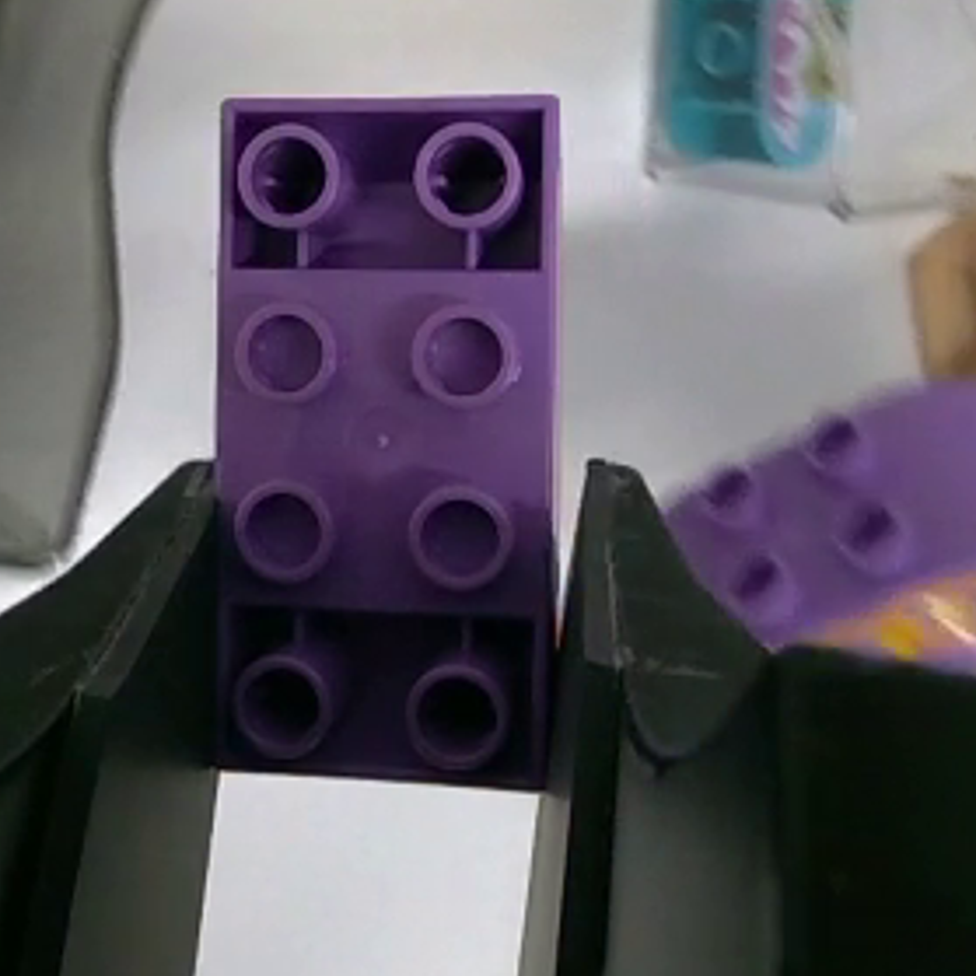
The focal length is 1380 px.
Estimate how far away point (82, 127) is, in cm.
23.3
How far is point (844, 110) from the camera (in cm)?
43.6
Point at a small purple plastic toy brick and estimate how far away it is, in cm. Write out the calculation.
Position in the image: (386, 225)
Edges: (384, 773), (389, 102)
Size in pixels = √((389 - 384)² + (773 - 102)²) = 671 px
Real size ≈ 6.4 cm
Depth = focal length × real size / size in pixels = 1380 × 6.4 / 671 = 13.2 cm
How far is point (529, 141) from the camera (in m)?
0.13
